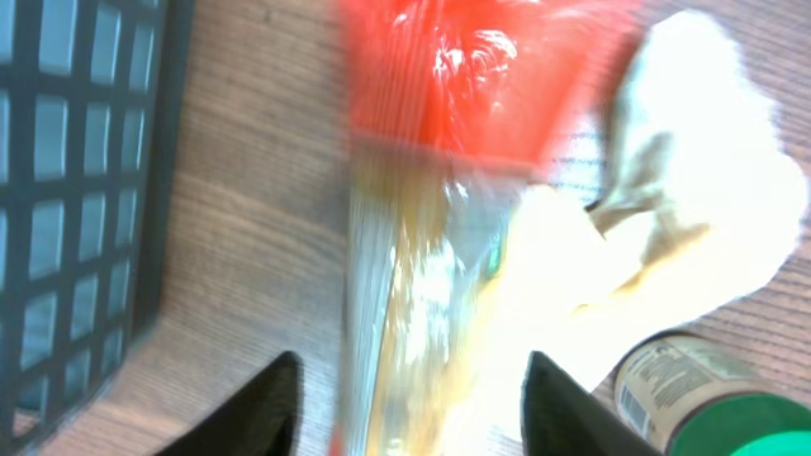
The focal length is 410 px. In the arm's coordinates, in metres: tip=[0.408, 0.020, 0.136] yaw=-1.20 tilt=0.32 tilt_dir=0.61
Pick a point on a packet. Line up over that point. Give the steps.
Packet: at (431, 255)
Where the gripper would land: (424, 257)
Gap right in the image ≈ 0.004 m
Gap up in the image ≈ 0.001 m
Image right, in the arm's axes = (cos(yaw), sin(yaw)) = (cos(-1.20), sin(-1.20)) = (0.362, -0.932)
Image up, in the arm's axes = (-sin(yaw), cos(yaw)) = (0.932, 0.362)
Move = gap right × image right + gap up × image up = 0.004 × (0.362, -0.932) + 0.001 × (0.932, 0.362) = (0.002, -0.003) m
Target = tip + move = (0.408, 0.020) + (0.002, -0.003) = (0.410, 0.017) m
Distance to move = √(0.002² + (-0.003)²) = 0.004 m
Lined up before the move (within 0.02 m)? 0.004 < 0.02, so yes
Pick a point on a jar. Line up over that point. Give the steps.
Jar: at (697, 393)
Where the gripper would land: (424, 257)
Gap right in the image ≈ 0.123 m
Gap up in the image ≈ -0.050 m
Image right, in the arm's axes = (cos(yaw), sin(yaw)) = (cos(-1.20), sin(-1.20)) = (0.362, -0.932)
Image up, in the arm's axes = (-sin(yaw), cos(yaw)) = (0.932, 0.362)
Move = gap right × image right + gap up × image up = 0.123 × (0.362, -0.932) + (-0.050) × (0.932, 0.362) = (-0.002, -0.133) m
Target = tip + move = (0.408, 0.020) + (-0.002, -0.133) = (0.406, -0.113) m
Distance to move = √((-0.002)² + (-0.133)²) = 0.133 m
Lined up before the move (within 0.02 m)? 0.133 ≥ 0.02, so no
